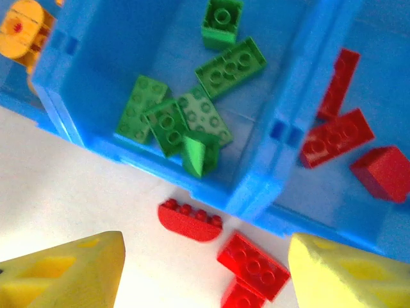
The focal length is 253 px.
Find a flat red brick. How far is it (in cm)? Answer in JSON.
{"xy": [253, 266], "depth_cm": 23.4}
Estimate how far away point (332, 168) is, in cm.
24.9
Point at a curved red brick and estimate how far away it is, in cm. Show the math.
Location: (189, 221)
Edges: (157, 209), (220, 233)
Apparent span = √((220 - 157)² + (233 - 209)²) = 67 px
True span ≈ 6.2 cm
Distance = focal length · true span / apparent span = 253 · 6.2 / 67 = 23.4 cm
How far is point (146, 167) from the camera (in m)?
0.212
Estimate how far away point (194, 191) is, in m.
0.208
